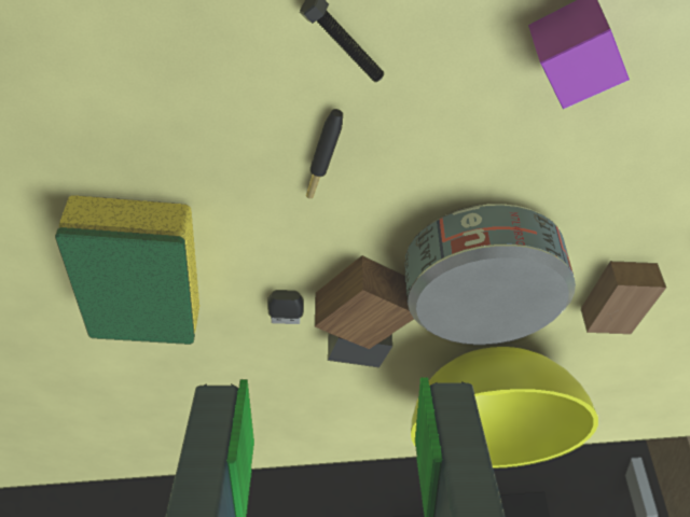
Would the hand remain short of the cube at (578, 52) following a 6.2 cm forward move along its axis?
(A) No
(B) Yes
B
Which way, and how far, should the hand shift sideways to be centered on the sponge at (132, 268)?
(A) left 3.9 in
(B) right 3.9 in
A
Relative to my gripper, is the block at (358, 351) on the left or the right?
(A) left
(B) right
B
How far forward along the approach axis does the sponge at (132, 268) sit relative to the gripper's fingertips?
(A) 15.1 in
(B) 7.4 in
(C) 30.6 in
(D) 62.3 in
B
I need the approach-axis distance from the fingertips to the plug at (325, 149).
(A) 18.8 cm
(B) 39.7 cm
A
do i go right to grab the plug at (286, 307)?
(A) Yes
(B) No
B
